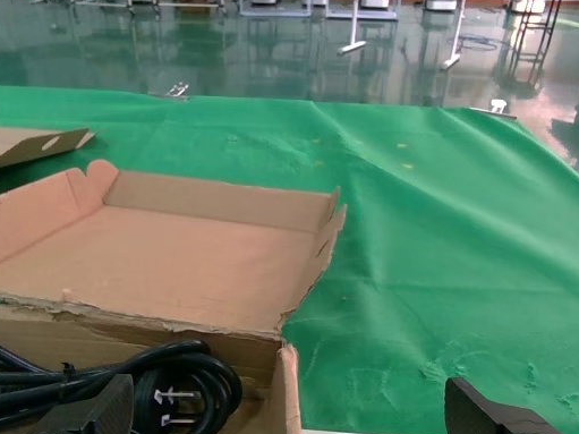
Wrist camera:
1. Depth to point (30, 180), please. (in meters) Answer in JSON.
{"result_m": 0.484}
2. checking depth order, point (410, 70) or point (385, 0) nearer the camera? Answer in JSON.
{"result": "point (410, 70)"}
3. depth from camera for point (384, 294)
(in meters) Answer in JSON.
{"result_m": 0.344}
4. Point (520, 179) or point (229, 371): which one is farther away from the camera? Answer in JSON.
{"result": "point (520, 179)"}
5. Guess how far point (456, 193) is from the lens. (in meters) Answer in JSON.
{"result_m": 0.466}
